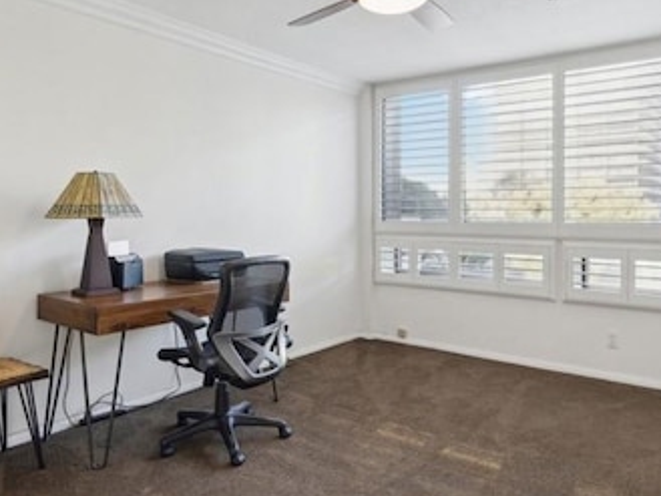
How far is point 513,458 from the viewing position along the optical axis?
293 cm

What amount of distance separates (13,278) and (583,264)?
3.91 meters

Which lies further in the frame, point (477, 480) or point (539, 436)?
point (539, 436)

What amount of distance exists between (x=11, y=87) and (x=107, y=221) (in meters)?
0.92

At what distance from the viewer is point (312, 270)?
4.98m

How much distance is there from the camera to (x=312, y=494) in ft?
8.45

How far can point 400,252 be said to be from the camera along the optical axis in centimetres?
536

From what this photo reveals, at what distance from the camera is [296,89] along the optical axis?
473 cm

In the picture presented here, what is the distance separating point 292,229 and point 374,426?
1.96 metres

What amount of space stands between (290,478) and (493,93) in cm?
356

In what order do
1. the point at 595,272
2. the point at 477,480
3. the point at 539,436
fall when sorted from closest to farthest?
the point at 477,480
the point at 539,436
the point at 595,272

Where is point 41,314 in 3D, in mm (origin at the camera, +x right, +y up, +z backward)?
(-1583, -354, -3085)

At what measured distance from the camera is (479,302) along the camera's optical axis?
4.85 m

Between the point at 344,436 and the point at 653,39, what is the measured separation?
3487mm

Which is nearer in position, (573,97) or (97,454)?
(97,454)

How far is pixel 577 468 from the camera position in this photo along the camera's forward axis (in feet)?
9.25

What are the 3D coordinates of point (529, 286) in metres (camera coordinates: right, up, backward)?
(1.64, -0.30, -4.56)

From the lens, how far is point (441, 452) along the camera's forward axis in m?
3.00

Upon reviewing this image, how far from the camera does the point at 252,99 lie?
4.33 meters

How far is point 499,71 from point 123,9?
3.02m

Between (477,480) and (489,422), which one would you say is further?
(489,422)

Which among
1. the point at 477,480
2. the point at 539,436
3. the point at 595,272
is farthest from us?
the point at 595,272

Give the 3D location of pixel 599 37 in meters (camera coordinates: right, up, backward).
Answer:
(1.93, 1.51, -3.85)
